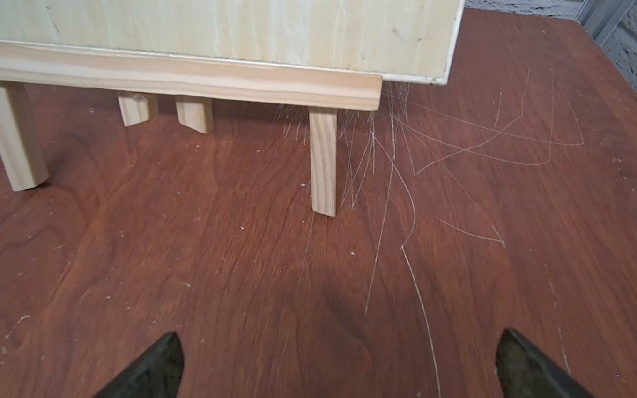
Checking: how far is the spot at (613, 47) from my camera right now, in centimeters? approximately 35.1 centimetres
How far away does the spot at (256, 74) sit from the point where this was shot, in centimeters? approximately 14.0 centimetres
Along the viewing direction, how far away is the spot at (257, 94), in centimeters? approximately 14.1 centimetres
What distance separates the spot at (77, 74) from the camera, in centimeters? approximately 14.4 centimetres
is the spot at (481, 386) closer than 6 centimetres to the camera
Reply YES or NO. NO
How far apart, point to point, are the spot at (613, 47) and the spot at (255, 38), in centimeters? approximately 46.5 centimetres
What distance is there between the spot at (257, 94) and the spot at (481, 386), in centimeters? approximately 16.6 centimetres
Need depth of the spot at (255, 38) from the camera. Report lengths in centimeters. approximately 13.7 centimetres
